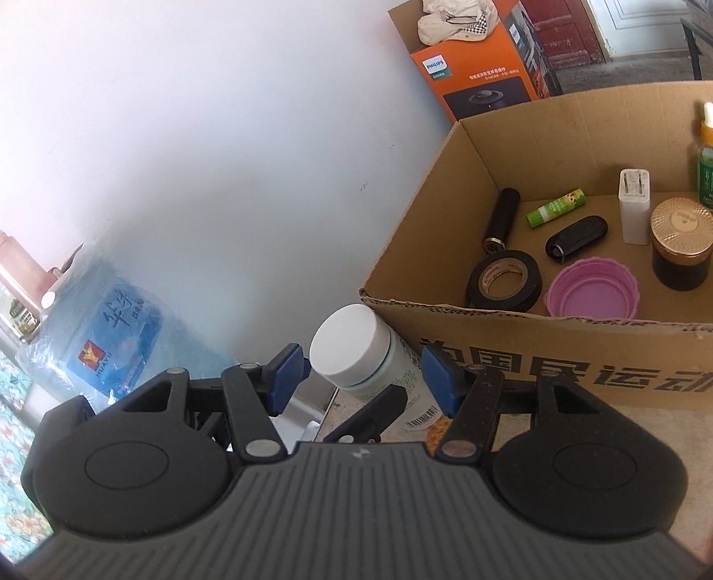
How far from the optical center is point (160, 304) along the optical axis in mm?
530

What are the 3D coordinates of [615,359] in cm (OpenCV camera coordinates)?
(12.1, 4.1, 12.1)

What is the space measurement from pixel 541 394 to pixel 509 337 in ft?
0.294

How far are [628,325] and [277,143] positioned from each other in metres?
0.928

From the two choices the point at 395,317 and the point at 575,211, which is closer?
the point at 395,317

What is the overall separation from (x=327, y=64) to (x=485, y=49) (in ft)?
1.879

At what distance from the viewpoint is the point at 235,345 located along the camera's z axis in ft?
2.624

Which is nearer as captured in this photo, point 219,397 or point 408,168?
point 219,397

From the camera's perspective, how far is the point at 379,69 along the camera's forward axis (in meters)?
1.141

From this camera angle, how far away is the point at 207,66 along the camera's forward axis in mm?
706

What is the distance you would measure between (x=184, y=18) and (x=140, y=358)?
0.894 metres

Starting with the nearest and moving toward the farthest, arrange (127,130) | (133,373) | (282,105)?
1. (133,373)
2. (127,130)
3. (282,105)

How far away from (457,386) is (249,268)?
2.638ft

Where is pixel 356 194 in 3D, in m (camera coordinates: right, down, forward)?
(-0.015, -0.259, 1.066)

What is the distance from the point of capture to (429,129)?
134.5 centimetres

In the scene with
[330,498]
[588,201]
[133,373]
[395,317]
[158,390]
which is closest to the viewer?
[330,498]

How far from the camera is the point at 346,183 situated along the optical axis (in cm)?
103.9

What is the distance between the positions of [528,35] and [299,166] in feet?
3.628

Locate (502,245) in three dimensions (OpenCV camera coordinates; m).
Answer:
(0.135, -0.028, 0.300)

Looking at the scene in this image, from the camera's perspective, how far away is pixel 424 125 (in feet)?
4.331

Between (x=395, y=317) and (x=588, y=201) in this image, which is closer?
(x=395, y=317)

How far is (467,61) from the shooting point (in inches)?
40.61

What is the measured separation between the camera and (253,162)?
822mm
